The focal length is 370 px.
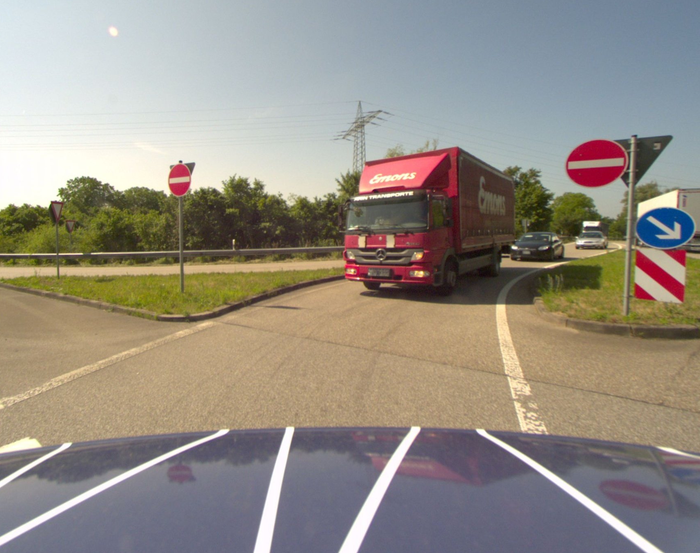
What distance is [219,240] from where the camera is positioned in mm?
25946

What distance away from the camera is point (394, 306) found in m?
8.87

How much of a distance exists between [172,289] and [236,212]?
1545 cm

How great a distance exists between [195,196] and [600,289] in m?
24.1

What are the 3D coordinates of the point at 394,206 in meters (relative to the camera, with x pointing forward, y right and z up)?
(8.90, 0.97, 1.66)

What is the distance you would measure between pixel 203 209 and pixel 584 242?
29524 millimetres

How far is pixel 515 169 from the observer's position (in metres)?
64.0

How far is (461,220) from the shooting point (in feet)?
31.9

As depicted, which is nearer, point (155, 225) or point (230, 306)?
point (230, 306)

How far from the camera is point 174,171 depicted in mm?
7593

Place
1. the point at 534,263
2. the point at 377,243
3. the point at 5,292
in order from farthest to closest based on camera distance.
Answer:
1. the point at 534,263
2. the point at 5,292
3. the point at 377,243

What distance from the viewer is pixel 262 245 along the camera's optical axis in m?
28.0

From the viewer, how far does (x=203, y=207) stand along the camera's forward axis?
2468 centimetres

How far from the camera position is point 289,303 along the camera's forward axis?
9.00 metres

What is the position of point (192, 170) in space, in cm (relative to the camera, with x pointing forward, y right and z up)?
(750, -347, 230)

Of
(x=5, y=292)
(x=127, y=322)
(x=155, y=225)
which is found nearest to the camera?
(x=127, y=322)

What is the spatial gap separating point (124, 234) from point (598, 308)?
28.5 metres

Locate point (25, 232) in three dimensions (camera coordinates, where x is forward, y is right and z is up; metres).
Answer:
(39.04, -39.39, 5.19)

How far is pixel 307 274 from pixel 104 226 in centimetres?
2190

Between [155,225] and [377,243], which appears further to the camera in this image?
[155,225]

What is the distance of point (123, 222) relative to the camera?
25565mm

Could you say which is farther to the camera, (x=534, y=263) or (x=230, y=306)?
(x=534, y=263)

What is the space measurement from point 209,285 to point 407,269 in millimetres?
5713
